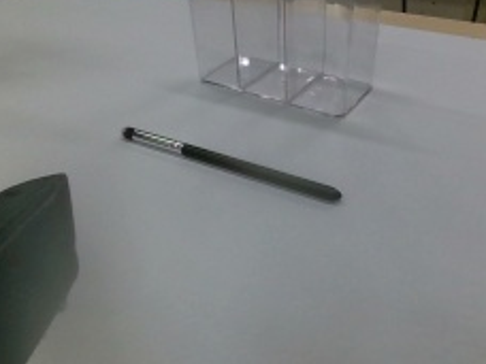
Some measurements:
Prompt: What's the depth to pixel [75, 51], in cm? Digits only.
Response: 43.6

Prompt: Identify whichever of pixel [28, 228] and pixel [403, 160] lies farther from the camera.
Response: pixel [403, 160]

Prompt: What is the distance between the camera and pixel [295, 190], in cm? Digits only.
Response: 25.7

